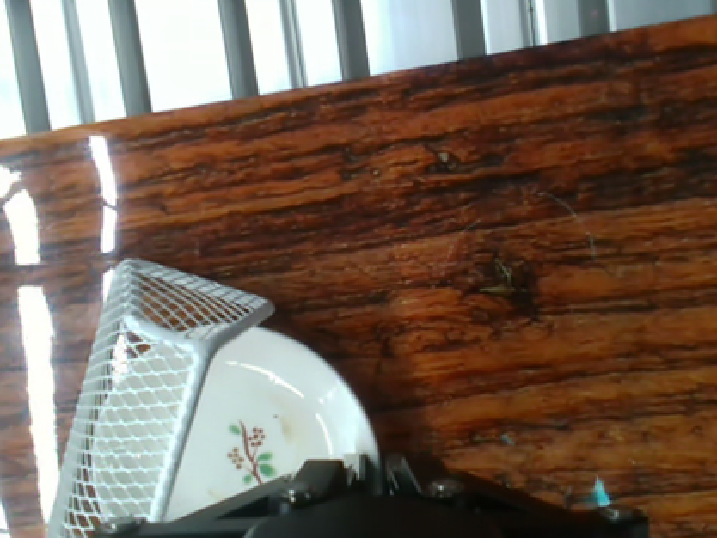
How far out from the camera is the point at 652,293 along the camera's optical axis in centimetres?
25.4

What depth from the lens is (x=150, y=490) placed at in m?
0.229

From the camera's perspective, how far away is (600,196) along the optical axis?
0.253 m

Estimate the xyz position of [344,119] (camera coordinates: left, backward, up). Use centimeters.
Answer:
(0.5, -26.7, 5.2)

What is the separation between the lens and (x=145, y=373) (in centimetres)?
23.8

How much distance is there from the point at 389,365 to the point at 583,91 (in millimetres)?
114

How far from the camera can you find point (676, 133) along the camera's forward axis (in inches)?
9.69

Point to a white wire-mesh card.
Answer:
[145, 409]

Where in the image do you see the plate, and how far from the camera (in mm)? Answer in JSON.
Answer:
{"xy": [286, 404], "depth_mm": 260}

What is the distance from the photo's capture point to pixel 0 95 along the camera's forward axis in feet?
0.959

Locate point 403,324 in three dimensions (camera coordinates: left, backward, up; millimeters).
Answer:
(-16, -272, -19)

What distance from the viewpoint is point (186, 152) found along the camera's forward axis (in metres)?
0.280

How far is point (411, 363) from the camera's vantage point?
273 millimetres

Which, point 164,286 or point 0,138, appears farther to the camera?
point 0,138

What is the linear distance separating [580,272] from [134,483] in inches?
6.18

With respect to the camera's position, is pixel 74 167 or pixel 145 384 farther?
pixel 74 167

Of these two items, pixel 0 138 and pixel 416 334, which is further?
pixel 0 138

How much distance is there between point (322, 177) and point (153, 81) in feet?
0.231

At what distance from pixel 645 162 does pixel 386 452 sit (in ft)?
0.441
